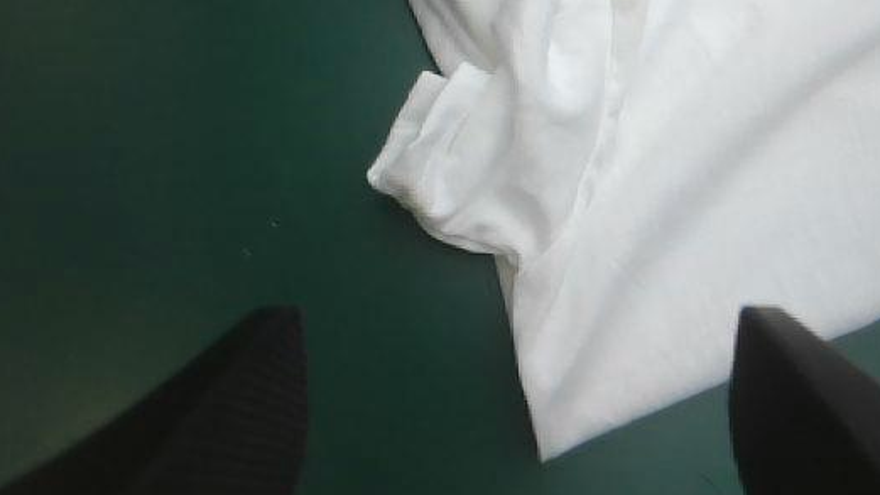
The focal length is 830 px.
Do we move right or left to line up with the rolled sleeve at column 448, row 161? It's left for the rolled sleeve at column 448, row 161.
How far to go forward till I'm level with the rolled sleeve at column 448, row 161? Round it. The rolled sleeve at column 448, row 161: 16 cm.
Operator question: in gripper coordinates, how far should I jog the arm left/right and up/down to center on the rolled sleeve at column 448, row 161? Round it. Shift 2 cm left and 3 cm down.
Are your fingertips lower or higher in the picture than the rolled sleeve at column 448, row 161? In the picture, the fingertips appear lower than the rolled sleeve at column 448, row 161.
